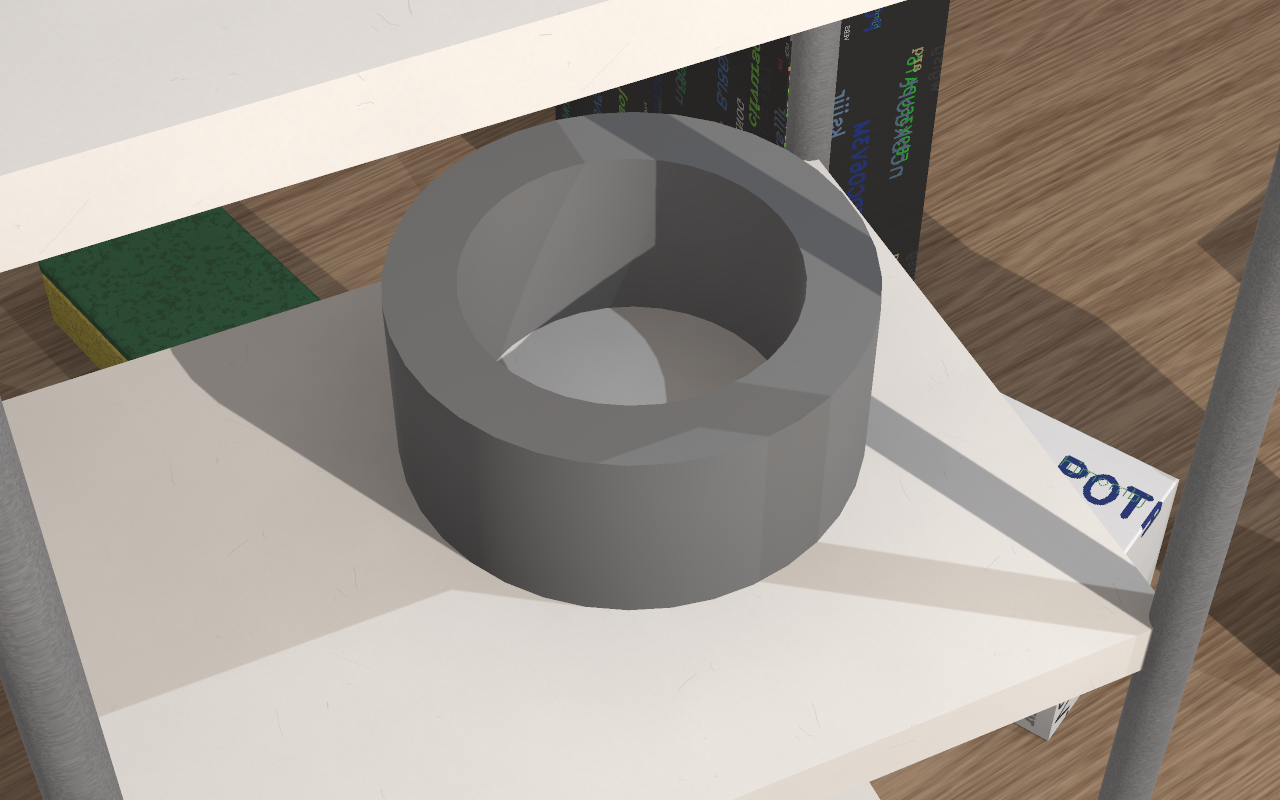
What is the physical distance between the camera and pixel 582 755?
46.8cm

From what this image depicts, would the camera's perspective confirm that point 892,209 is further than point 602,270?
Yes

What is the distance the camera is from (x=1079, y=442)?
2.421 ft

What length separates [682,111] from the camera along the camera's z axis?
817 millimetres

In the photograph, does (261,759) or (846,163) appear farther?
(846,163)

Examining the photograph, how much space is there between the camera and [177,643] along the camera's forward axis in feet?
1.597

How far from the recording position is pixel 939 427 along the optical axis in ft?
1.735

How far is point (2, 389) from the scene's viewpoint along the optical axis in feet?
2.761

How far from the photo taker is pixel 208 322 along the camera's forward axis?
0.818 m

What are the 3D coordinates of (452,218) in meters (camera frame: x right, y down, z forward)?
(-0.042, -0.040, 0.506)

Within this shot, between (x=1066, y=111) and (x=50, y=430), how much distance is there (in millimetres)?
540

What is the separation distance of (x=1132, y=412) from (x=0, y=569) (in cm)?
58.7

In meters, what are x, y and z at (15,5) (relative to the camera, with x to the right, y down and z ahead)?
(-0.082, -0.051, 0.297)

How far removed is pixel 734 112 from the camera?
0.776 metres

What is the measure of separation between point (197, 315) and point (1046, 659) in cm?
42.5

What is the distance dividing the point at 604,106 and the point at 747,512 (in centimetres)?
43.2

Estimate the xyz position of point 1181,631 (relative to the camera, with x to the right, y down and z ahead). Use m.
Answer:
(0.115, 0.049, 0.485)

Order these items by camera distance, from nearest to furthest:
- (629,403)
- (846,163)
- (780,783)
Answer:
(780,783) < (629,403) < (846,163)

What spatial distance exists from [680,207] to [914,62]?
0.249m

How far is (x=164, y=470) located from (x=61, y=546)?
0.097ft

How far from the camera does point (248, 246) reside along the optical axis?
84.5cm

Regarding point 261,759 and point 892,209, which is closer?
point 261,759

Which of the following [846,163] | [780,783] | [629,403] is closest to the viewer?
[780,783]
